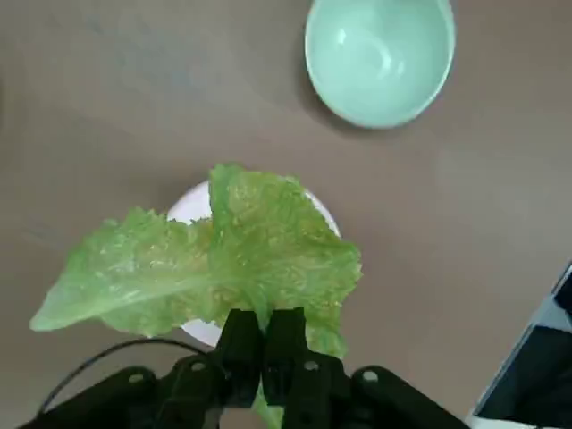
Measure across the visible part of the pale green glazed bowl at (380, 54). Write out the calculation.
Actual span ≈ 11.9 cm
Edge pixels: (307, 63), (450, 63)
Span in pixels = 450 − 307 = 143 px
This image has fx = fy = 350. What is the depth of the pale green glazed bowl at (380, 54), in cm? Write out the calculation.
Depth = focal length × actual span ÷ span in pixels = 350 × 11.9 ÷ 143 = 29.1 cm
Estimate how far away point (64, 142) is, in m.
0.31
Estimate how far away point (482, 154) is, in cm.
35.9
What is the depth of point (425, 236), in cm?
37.2
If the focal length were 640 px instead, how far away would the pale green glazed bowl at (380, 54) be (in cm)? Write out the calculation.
Depth = focal length × actual span ÷ span in pixels = 640 × 11.9 ÷ 143 = 53.3 cm
